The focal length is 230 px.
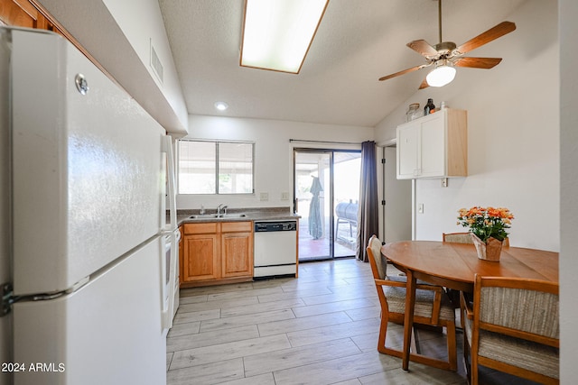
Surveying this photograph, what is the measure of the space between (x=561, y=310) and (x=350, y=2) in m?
2.49

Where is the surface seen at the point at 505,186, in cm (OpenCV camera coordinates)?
(222, -6, 234)

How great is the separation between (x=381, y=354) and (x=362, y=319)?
48cm

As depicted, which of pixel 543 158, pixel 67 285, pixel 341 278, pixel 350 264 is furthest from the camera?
pixel 350 264

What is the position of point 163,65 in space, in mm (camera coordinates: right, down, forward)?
(-1141, -1162, 2078)

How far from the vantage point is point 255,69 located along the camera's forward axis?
279 centimetres

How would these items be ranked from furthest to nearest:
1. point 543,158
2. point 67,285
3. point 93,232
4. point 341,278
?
point 341,278, point 543,158, point 93,232, point 67,285

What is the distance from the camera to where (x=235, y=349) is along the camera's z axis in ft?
6.03

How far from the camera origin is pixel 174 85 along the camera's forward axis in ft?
8.39

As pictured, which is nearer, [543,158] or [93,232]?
[93,232]

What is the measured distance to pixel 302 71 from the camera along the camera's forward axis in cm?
286

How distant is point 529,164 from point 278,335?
280 cm

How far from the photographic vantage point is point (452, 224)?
2.90m

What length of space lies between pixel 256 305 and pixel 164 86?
2.43m

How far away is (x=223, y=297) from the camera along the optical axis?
2.73 metres

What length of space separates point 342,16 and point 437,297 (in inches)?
100

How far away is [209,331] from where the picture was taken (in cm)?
208

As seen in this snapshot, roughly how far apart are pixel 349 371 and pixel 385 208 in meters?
3.16

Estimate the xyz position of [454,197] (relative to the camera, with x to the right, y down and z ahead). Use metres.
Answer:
(2.09, 0.06, 2.87)

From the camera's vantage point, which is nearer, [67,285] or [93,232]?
[67,285]

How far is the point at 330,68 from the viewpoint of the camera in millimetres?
2844

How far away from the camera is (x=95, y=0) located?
1.04m

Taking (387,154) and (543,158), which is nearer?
(543,158)
